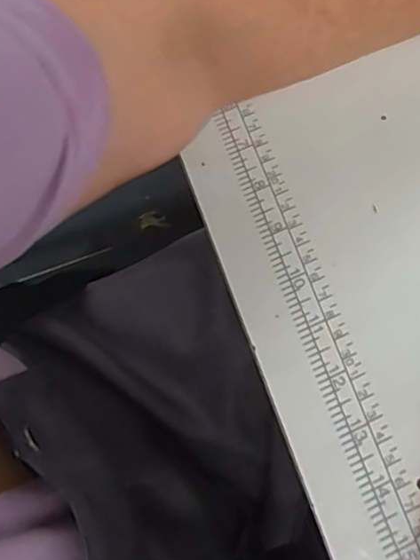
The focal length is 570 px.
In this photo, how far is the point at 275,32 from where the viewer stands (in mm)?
240

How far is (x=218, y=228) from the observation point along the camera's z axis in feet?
1.02

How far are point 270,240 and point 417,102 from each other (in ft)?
0.36

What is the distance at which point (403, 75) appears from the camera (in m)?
0.29

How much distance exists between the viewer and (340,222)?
0.985 ft

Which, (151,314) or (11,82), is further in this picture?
(151,314)

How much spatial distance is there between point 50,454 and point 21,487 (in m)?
0.01

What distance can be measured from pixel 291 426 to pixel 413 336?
7.2cm

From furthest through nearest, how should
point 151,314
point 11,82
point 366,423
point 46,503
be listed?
point 151,314 > point 366,423 > point 46,503 > point 11,82

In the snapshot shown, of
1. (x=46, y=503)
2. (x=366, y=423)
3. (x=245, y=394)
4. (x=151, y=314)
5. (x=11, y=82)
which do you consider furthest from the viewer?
(x=151, y=314)

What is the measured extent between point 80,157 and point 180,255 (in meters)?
0.22

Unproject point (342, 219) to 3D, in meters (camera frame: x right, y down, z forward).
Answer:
(0.070, -0.032, 0.300)

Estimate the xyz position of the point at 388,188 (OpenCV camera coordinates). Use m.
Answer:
(0.094, -0.047, 0.294)

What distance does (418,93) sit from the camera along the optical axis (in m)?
0.29

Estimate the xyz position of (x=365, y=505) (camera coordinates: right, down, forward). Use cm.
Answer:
(7.3, 9.8, 28.7)

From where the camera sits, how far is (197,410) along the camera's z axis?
380 millimetres

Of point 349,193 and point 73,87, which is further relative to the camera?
point 349,193

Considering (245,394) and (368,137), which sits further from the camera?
(245,394)

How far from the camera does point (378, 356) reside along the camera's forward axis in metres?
0.29

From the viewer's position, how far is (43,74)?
20.1cm

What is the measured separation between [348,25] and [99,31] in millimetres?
113

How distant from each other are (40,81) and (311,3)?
11.9 centimetres

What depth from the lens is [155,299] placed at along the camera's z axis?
43.2 cm
